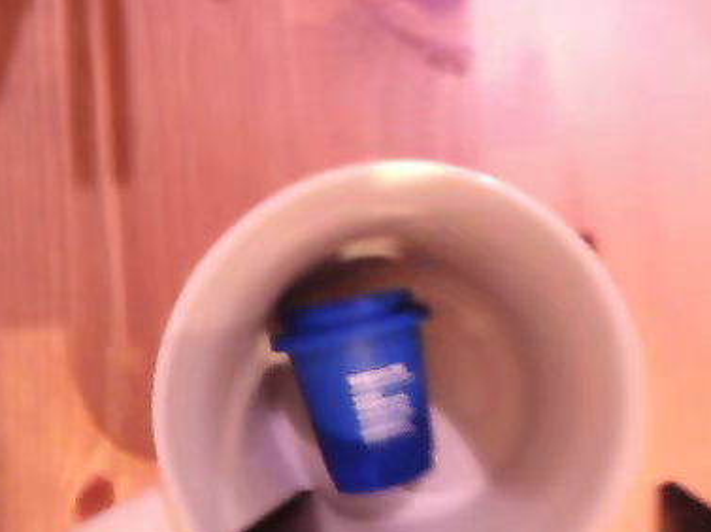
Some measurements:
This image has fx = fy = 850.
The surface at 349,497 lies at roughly 0.209 meters from the camera.
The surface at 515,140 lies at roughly 0.227 meters from the camera.
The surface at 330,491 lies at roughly 0.210 meters from the camera.
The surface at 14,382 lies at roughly 0.223 meters from the camera.
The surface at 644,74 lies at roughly 0.228 meters from the camera.
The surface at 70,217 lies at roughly 0.227 meters from the camera.
